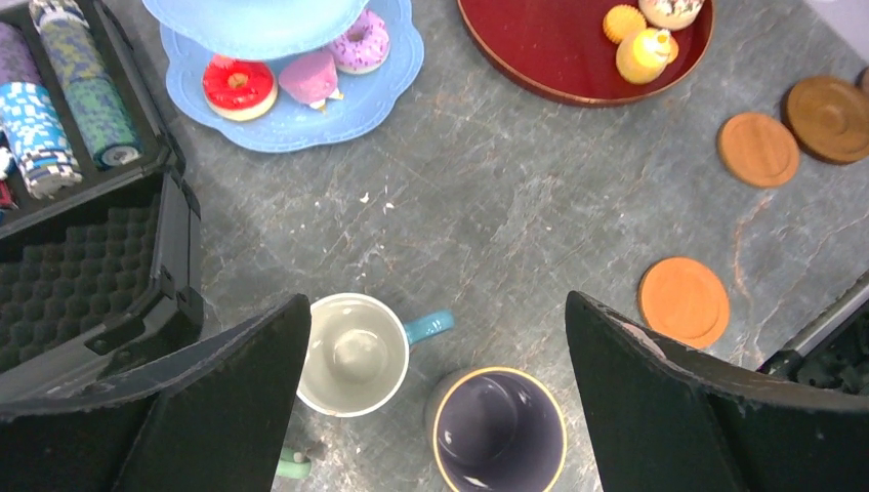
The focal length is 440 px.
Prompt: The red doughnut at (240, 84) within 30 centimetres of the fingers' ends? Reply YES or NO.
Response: NO

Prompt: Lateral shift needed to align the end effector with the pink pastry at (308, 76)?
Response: Left 12.1 centimetres

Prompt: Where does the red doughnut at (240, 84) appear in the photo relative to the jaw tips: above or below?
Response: Above

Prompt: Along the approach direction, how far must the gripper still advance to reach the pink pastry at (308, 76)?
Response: ~30.9 centimetres

